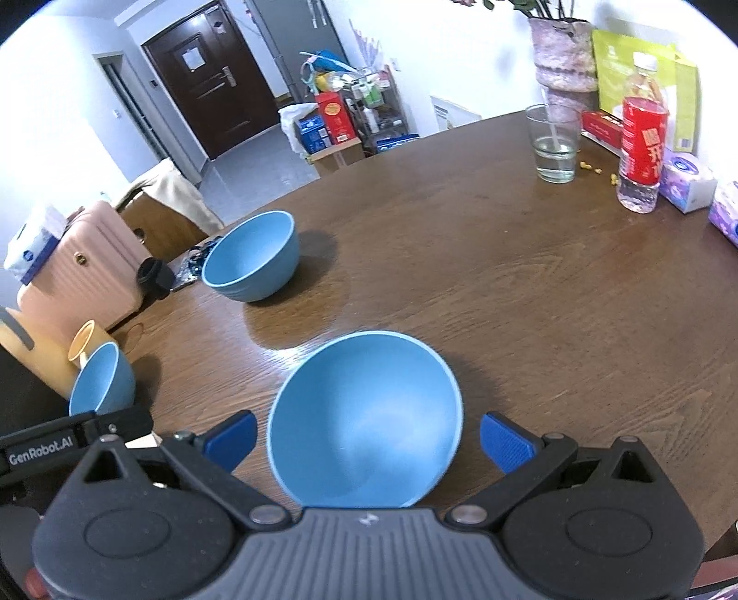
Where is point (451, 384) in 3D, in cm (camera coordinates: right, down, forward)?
(5.4, 3.5, 22.5)

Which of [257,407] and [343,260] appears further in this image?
[343,260]

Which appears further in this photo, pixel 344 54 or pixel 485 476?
pixel 344 54

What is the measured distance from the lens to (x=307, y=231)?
0.522m

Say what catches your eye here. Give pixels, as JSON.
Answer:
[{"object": "water bottle", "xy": [642, 139]}, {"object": "black bar", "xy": [74, 439]}]

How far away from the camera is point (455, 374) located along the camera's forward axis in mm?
303

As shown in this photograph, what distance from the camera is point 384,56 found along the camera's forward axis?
4.702 feet

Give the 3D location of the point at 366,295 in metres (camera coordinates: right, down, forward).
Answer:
(-0.006, -0.042, 0.397)

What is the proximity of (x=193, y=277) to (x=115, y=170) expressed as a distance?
232.0 centimetres

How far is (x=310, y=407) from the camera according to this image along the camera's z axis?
0.905 ft

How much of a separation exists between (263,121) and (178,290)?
4297 mm

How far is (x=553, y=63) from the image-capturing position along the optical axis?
1.292 ft

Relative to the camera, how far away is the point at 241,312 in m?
0.457

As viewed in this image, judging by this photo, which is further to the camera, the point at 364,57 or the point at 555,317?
the point at 364,57

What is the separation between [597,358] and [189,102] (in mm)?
4909

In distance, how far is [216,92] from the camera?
3.258 meters

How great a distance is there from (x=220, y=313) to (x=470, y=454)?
0.392 metres

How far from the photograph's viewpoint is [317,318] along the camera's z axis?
400mm
